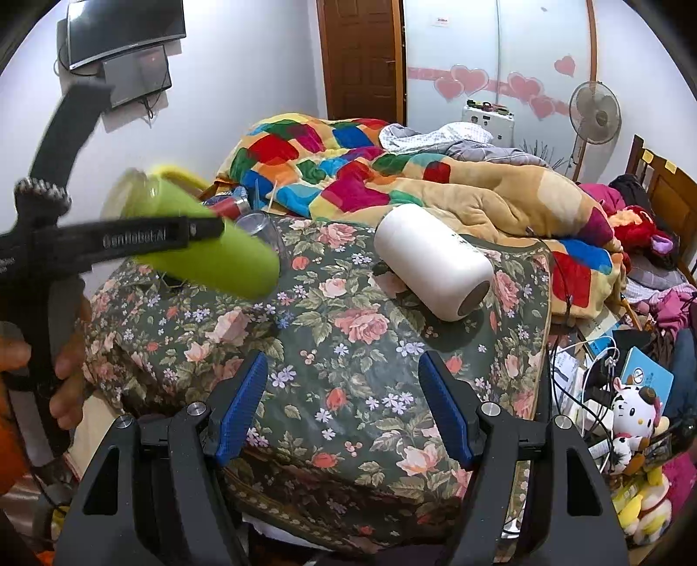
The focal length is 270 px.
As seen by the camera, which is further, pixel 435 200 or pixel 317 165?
pixel 317 165

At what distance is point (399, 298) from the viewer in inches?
12.66

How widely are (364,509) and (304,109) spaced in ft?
9.610

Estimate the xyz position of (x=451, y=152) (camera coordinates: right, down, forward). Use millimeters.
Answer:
(347, -420, 706)

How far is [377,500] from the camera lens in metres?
0.211

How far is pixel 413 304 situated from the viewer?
12.35 inches

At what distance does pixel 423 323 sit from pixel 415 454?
14.5 cm

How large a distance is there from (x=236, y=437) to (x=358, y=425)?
0.611 feet

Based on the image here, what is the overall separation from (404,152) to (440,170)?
18.9cm

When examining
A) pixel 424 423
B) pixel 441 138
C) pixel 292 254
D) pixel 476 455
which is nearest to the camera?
pixel 476 455

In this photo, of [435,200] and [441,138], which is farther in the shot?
[441,138]

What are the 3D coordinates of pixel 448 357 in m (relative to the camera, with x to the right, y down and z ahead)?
(0.114, 0.074, 0.261)

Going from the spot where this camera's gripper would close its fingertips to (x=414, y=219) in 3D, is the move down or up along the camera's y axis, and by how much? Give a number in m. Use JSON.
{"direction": "up", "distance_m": 0.113}

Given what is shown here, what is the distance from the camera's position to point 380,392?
0.811 feet

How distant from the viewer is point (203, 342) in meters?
0.306

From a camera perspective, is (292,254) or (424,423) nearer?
(424,423)

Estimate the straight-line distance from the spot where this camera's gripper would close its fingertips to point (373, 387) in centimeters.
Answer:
14.1

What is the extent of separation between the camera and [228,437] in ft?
0.211

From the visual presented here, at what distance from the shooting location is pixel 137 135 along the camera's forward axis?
921mm

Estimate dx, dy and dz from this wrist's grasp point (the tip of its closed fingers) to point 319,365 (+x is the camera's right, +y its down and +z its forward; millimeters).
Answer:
(-23, 45, 145)

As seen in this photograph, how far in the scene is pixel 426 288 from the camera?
26.9 cm

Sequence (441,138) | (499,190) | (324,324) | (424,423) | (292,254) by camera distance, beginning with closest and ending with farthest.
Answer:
1. (424,423)
2. (324,324)
3. (292,254)
4. (499,190)
5. (441,138)

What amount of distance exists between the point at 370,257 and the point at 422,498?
11.99 inches

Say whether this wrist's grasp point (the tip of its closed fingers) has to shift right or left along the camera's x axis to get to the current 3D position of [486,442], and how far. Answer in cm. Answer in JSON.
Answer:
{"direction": "right", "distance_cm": 4.1}

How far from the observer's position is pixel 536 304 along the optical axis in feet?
1.128

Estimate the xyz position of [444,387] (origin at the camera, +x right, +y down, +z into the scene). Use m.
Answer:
(0.038, 0.036, 0.088)

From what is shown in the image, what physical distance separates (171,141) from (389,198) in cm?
132.4
